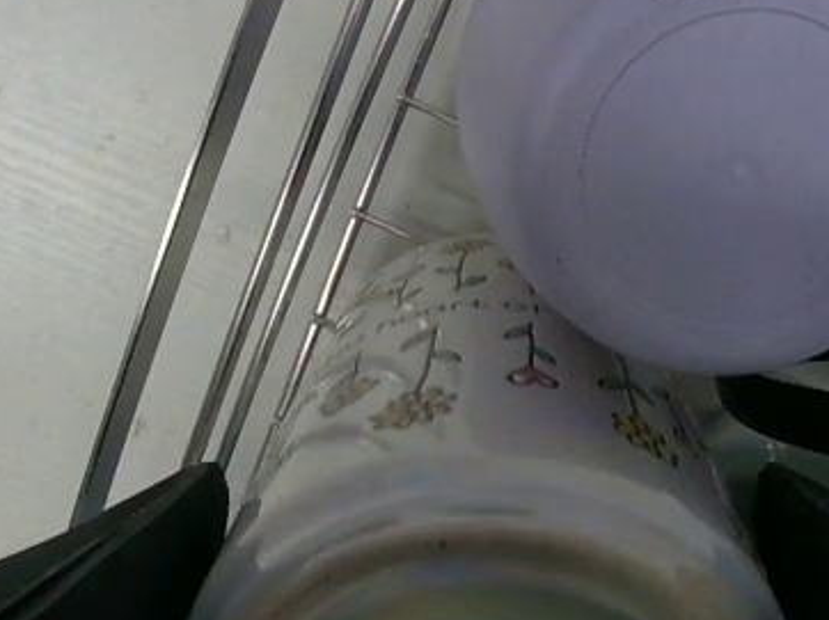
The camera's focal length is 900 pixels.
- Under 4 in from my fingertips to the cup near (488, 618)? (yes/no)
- yes
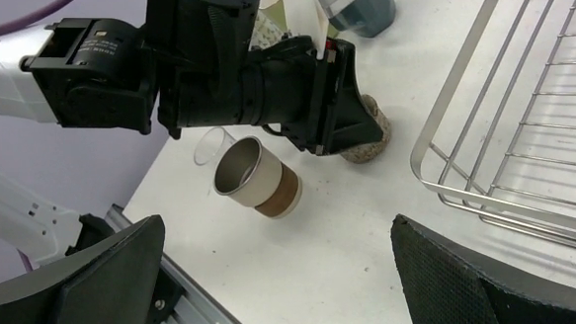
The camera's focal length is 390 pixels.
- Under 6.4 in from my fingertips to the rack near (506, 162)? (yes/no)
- no
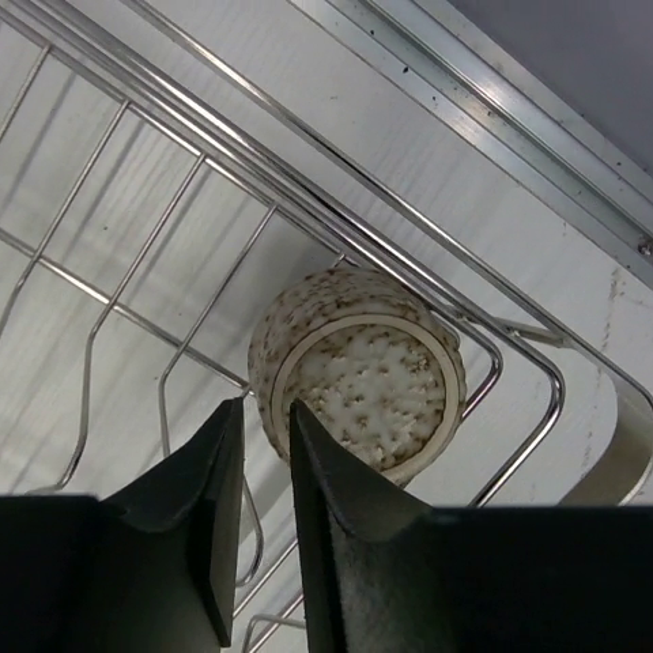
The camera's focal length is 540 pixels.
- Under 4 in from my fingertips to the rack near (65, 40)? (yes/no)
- no
